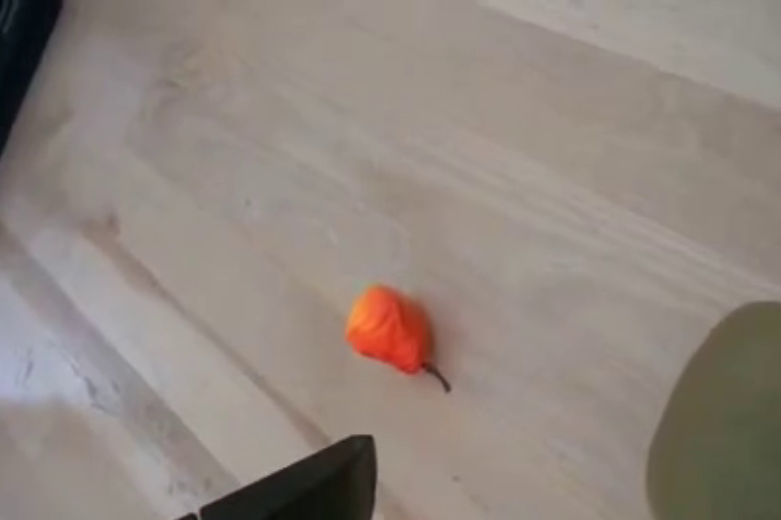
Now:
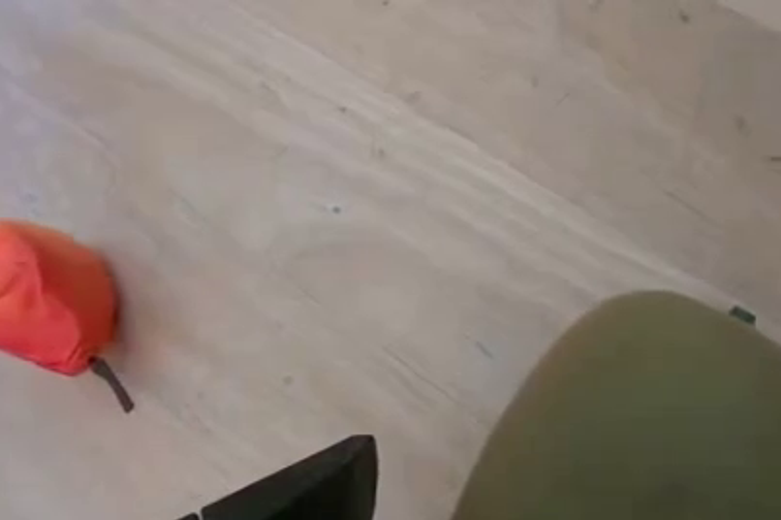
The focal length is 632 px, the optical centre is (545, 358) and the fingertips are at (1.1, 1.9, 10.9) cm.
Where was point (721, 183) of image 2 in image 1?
out of view
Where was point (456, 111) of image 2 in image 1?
[638, 200]
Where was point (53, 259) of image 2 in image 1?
[401, 305]
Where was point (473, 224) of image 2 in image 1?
[650, 268]
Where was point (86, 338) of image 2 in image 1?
[420, 351]
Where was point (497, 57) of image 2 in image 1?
[662, 165]
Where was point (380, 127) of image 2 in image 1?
[590, 213]
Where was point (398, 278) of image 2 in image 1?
[605, 304]
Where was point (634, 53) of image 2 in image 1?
[751, 155]
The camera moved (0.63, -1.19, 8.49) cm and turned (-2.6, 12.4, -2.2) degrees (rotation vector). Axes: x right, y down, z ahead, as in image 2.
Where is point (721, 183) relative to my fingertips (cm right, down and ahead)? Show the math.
Match in image 1: out of view, so can't triangulate
Depth ~ 12.3 cm
Right of the camera = (x - centre x) * depth / focal length = (721 - 545) * 12.3 / 632 = 3.4 cm
Down from the camera = (y - centre y) * depth / focal length = (183 - 358) * 12.3 / 632 = -3.4 cm
Offset = (right, down, depth) - fingertips = (3.4, -3.4, 12.3) - (1.1, 1.9, 10.9) = (2.3, -5.3, 1.4) cm
Is that point where the fingertips would close? no
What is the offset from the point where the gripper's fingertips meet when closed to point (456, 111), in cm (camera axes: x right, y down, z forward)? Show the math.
Match in image 1: (638, 200)
Lens distortion: small
With the camera's turn undone = (638, 200) rotated by (2.6, -12.4, 2.2) degrees = (507, 172)
Disparity in y = 172 - 111 = 61 px
Pixels from centre = 172 - 358 = -186 px
Depth = (focal length * move down - pixels from centre * move ahead) / disparity = (632 * (-1.19) - (-186) * 8.49) / 61 = (-752.08 - (-1579.14)) / 61 = 827.06 / 61 = 13.6 cm
Right of the camera = (x - centre x) * depth / focal length = (456 - 545) * 13.6 / 632 = -1.9 cm
Down from the camera = (y - centre y) * depth / focal length = (111 - 358) * 13.6 / 632 = -5.3 cm
Offset = (right, down, depth) - fingertips = (-1.9, -5.3, 13.6) - (1.1, 1.9, 10.9) = (-3.0, -7.2, 2.7) cm
Is that point where the fingertips would close? no
